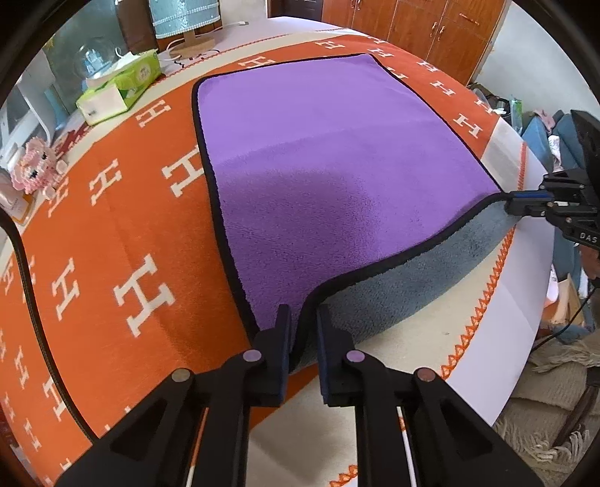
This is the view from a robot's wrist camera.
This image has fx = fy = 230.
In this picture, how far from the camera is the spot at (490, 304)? Measured from the camera, the spot at (490, 304) is 14.5 cm away.
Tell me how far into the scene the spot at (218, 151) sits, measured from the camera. Measured from the camera, the spot at (218, 151) is 18.0 cm away.
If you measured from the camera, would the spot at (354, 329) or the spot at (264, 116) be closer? From the camera's viewpoint, the closer of the spot at (354, 329) and the spot at (264, 116) is the spot at (354, 329).
